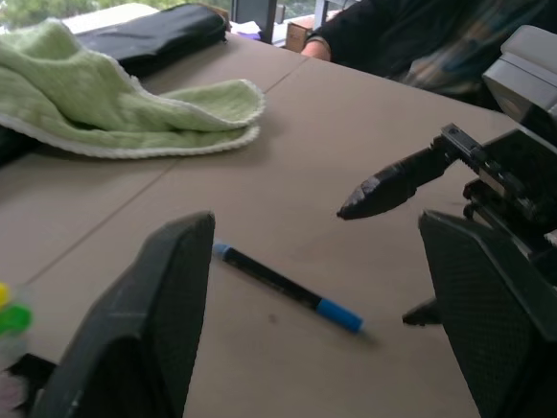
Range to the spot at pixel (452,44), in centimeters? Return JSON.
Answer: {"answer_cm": 78.8}
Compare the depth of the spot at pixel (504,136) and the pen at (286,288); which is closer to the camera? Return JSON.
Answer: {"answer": "spot at pixel (504,136)"}
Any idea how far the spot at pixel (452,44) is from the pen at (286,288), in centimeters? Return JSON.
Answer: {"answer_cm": 76.2}
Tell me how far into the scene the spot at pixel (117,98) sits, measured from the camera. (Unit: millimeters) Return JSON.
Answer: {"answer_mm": 350}
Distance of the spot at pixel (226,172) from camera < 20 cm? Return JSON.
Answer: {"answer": false}
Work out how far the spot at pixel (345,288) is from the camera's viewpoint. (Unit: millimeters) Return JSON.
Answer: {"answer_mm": 264}
